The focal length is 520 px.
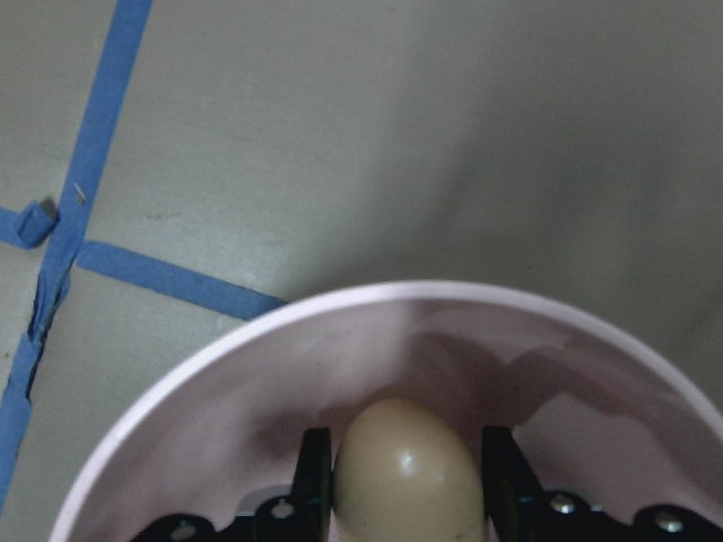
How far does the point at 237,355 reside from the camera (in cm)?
13.6

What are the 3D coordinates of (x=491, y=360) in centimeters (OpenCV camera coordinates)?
(3.7, 2.7, 15.3)

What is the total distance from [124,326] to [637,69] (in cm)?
18.3

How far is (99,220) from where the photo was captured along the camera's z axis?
6.41 inches

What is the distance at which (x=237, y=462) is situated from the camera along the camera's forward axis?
15.3cm

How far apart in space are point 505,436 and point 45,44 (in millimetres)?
179

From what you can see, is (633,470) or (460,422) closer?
(633,470)

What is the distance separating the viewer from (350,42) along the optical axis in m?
0.162

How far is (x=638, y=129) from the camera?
0.168m

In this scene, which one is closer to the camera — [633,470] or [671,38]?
[633,470]

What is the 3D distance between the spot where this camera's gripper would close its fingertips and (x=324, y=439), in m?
0.029

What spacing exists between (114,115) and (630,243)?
0.554ft

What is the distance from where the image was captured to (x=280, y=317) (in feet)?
0.453

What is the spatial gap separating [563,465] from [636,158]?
0.327 ft

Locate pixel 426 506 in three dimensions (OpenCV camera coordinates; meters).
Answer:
(0.015, 0.058, 0.128)

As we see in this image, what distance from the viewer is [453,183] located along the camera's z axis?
0.547 feet

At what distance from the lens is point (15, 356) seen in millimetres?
165

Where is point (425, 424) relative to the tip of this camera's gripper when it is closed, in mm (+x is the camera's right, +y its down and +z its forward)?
(4, -18, -22)

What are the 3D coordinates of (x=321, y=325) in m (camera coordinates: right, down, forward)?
(-0.012, 0.015, 0.144)

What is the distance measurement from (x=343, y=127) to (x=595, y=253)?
9.1cm

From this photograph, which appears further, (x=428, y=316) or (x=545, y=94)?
(x=545, y=94)

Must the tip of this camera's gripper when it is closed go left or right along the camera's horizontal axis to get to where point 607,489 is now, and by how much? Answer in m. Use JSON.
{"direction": "right", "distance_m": 0.055}

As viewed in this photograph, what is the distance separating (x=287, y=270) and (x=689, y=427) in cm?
12.0

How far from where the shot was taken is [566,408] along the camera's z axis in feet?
0.502
